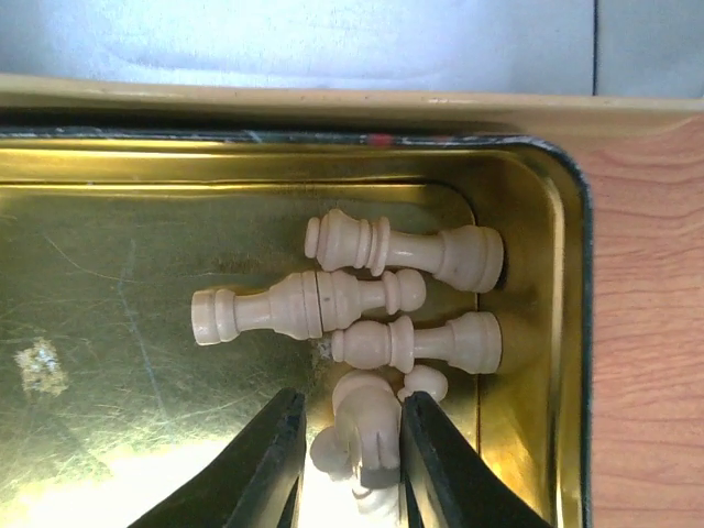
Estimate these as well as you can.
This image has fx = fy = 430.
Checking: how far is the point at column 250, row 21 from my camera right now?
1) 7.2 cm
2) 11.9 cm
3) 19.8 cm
2
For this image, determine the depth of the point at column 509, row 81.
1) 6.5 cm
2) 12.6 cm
2
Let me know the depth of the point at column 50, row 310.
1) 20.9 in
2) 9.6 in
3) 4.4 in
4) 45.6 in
3
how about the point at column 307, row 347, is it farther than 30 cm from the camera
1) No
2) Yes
1
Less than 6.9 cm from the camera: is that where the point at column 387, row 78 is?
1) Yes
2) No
2
